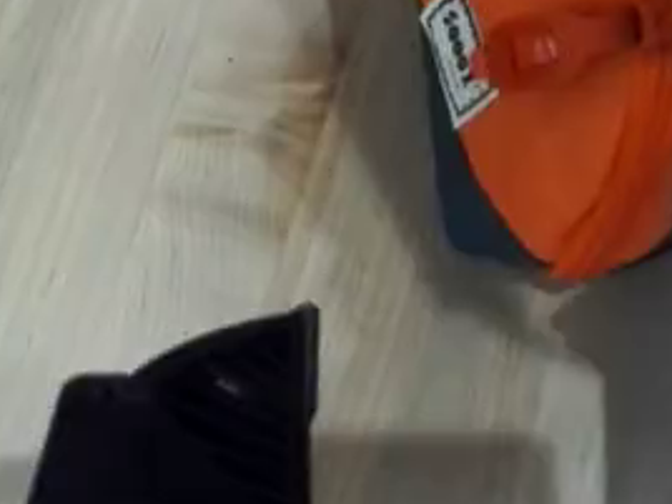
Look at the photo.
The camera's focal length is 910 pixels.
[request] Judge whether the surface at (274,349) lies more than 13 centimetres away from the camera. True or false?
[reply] True
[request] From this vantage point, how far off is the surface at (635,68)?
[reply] Close to 0.215 metres.
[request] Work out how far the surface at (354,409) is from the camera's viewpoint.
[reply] Maybe 0.278 metres.
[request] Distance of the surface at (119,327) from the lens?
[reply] The camera is 0.281 metres from the surface at (119,327).
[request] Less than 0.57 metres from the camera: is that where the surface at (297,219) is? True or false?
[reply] True
